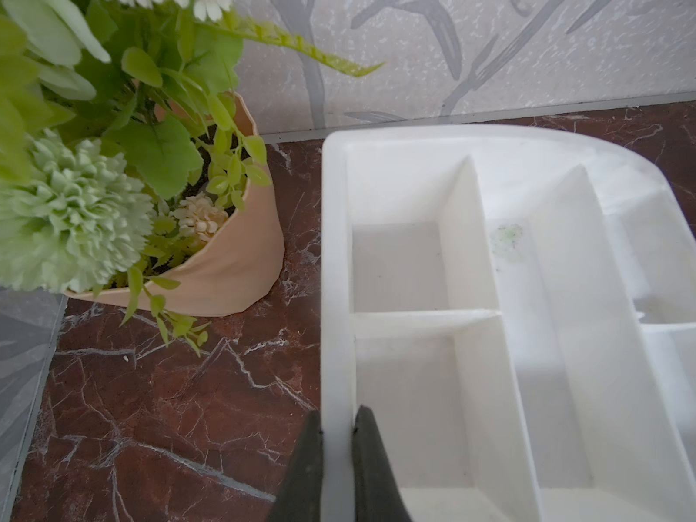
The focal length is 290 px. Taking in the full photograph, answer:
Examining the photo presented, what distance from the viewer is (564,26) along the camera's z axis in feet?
1.233

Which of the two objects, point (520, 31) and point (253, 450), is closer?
point (253, 450)

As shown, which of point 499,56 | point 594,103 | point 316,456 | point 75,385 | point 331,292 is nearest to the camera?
point 316,456

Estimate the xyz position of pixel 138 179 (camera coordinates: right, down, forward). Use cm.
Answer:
(-9.4, -3.5, 12.9)

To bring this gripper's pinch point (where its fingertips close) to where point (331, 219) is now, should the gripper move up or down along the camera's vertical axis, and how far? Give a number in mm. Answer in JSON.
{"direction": "up", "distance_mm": 65}

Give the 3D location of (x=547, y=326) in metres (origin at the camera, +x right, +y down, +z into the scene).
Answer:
(0.108, 0.033, 0.162)

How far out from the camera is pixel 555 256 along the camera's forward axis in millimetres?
162

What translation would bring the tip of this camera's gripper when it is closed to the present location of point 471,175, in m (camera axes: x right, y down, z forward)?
(0.061, -0.088, 0.045)

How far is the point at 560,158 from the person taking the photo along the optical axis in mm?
145

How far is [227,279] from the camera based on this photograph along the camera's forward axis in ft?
0.805

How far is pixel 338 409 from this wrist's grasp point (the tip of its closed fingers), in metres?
0.015

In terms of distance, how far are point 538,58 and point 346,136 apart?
44.0 centimetres

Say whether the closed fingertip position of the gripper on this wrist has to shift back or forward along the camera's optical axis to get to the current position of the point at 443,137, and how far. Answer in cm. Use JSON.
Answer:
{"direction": "forward", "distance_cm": 3.7}

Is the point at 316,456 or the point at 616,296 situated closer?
the point at 316,456

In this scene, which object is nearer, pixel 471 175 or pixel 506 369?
pixel 506 369

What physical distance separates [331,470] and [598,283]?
0.144m

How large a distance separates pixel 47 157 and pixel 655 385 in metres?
0.241

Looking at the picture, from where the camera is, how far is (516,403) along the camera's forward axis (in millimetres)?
109

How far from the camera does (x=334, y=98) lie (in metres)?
0.439

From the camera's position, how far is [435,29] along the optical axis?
36.6 cm

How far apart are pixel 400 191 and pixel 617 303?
108mm

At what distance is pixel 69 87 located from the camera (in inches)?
4.02

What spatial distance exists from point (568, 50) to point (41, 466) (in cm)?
81.1

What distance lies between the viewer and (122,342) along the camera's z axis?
1.186ft

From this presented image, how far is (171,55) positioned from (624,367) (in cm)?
24.1

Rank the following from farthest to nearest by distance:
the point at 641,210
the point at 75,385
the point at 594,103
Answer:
the point at 594,103 > the point at 75,385 > the point at 641,210

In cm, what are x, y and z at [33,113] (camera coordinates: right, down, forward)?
(-10.1, -4.5, 9.1)
